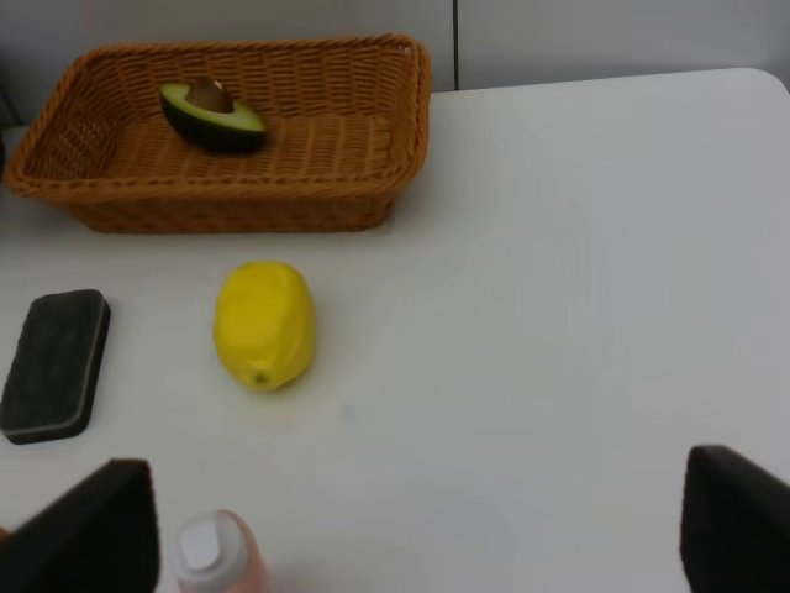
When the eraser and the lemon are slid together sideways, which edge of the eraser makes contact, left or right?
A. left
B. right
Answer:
B
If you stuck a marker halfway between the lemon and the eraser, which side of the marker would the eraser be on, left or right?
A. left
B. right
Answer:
A
